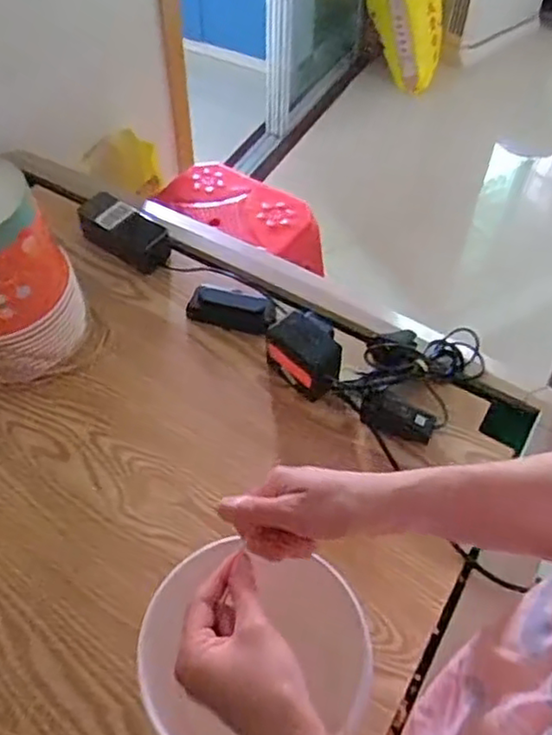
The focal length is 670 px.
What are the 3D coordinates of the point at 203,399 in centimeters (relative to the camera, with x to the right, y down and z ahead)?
(-8.5, 3.6, 77.8)

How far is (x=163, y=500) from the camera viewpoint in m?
0.69

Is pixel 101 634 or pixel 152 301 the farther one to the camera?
pixel 152 301

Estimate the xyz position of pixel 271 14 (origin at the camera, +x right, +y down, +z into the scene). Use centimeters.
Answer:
(-1.6, -119.6, 217.1)

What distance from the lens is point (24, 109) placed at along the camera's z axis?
1.49m

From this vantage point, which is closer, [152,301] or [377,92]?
[152,301]

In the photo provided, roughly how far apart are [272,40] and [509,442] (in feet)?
6.45

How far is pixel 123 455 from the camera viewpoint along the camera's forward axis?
72.0cm

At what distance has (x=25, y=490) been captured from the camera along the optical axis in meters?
0.69

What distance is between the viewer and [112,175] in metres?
1.28

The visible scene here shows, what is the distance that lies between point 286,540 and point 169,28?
1.38m

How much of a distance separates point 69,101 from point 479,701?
1479 mm

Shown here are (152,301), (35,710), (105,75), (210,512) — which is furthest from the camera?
(105,75)

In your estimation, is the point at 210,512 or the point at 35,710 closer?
the point at 35,710

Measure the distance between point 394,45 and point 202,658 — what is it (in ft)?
7.53

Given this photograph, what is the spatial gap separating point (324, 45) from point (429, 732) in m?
2.22

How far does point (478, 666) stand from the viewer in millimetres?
459

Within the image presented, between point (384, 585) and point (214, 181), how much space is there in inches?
32.40

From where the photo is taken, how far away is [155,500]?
694 millimetres

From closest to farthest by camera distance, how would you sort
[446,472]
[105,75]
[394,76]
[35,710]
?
1. [446,472]
2. [35,710]
3. [105,75]
4. [394,76]

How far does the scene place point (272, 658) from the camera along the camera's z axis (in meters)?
0.40

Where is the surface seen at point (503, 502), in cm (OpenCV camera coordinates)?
(14.8, 8.7, 46.0)

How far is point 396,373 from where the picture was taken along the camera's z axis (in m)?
0.76
